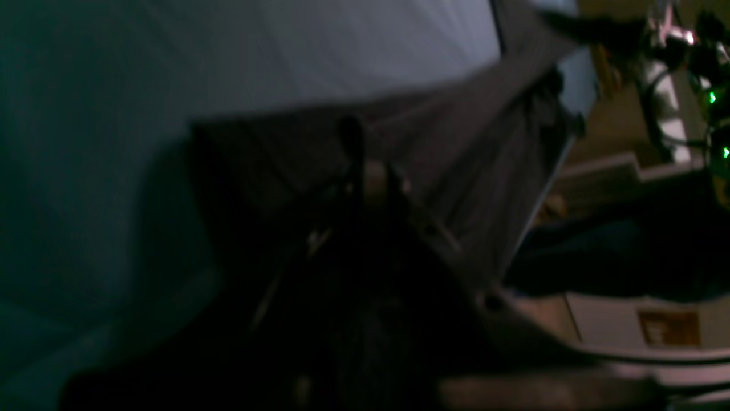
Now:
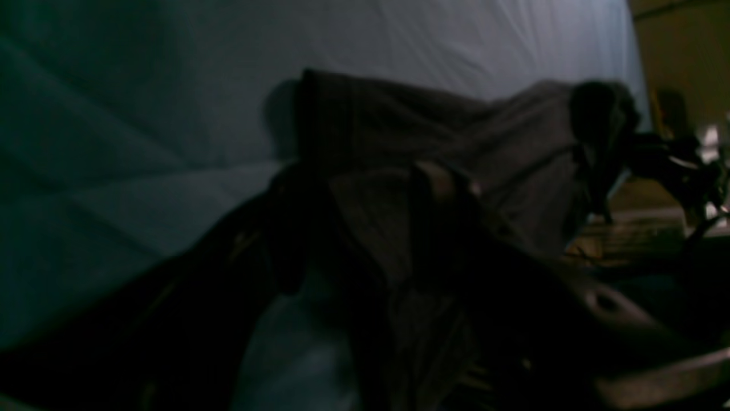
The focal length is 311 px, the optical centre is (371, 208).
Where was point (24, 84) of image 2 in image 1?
out of view
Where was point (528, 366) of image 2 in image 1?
on the gripper
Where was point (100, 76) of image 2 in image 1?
out of view
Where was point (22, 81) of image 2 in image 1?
out of view
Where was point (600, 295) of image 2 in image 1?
on the gripper
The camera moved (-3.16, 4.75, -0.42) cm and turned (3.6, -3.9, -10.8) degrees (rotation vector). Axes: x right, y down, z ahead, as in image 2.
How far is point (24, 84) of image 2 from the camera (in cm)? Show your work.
In image 1: out of view, so can't triangulate
Depth by eye ≈ 9.6 cm
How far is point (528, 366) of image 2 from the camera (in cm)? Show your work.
In image 1: it moves with the camera, so can't triangulate
Depth by eye ≈ 6.5 cm
